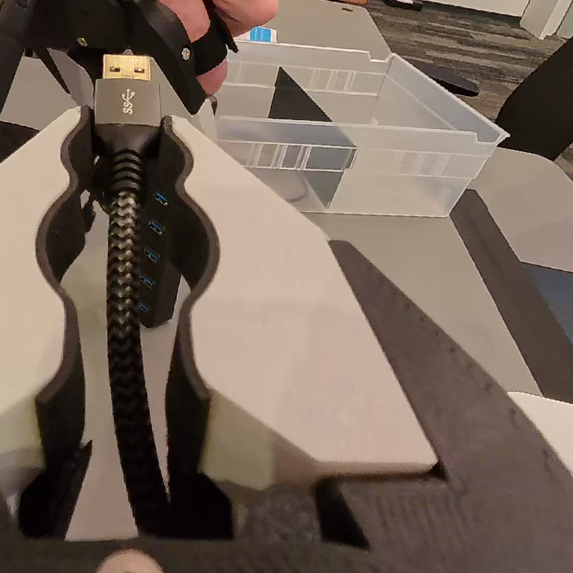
Camera-wise, the spot at column 188, row 257 or the spot at column 497, row 92, which is closer? The spot at column 188, row 257 is closer.
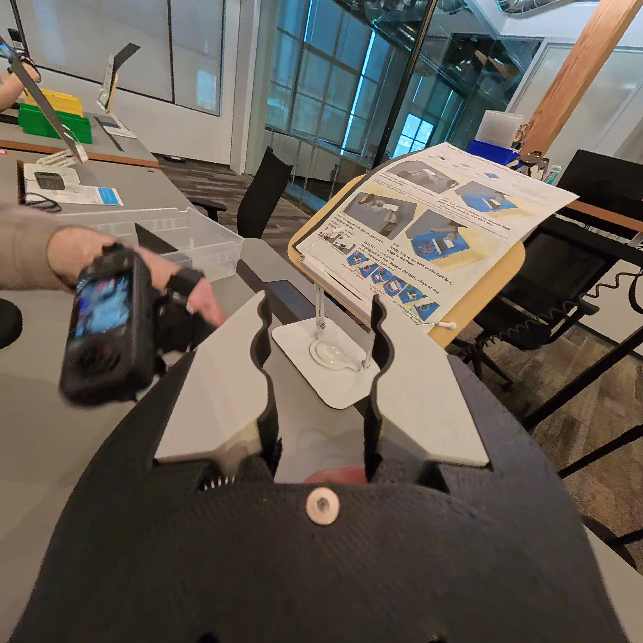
Camera-wise, the spot at column 58, row 320 or the spot at column 308, row 9, which is closer? The spot at column 58, row 320 is closer.
